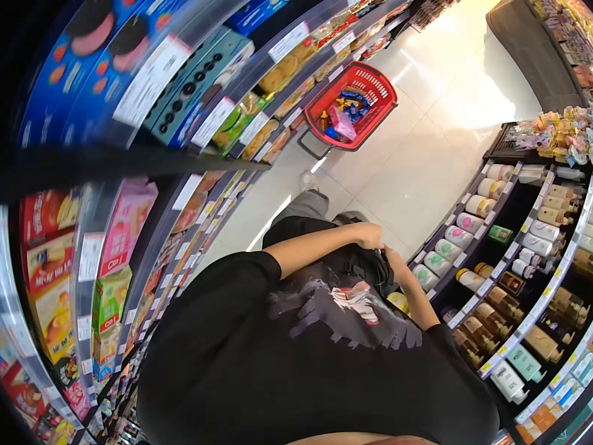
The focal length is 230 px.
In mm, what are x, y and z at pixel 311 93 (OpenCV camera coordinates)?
(55, -530, 830)

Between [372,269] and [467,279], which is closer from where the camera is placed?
[372,269]

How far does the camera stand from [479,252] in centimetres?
95.3

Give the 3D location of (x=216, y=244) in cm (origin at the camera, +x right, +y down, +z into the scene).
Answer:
(-54.5, 14.7, 148.9)

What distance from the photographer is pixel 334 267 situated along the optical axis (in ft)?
1.508

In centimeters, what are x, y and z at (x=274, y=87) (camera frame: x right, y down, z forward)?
(-6.3, -35.3, 52.1)

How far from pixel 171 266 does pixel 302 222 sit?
0.576 metres

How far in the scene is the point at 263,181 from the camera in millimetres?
1476

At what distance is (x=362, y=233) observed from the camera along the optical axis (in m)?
0.485

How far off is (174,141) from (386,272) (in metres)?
0.507

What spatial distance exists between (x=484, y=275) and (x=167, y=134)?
4.698ft

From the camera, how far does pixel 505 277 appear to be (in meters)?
0.689

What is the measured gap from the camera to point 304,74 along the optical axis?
1.783 ft

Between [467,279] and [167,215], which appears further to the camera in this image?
[467,279]

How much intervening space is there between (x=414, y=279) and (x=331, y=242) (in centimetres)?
24.4

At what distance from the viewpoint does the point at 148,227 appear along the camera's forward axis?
1.596ft

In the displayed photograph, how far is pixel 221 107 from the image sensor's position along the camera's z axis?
348 mm

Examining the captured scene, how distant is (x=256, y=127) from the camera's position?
1.935 ft

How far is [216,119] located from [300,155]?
118.1cm

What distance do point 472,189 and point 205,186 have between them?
63.24 inches
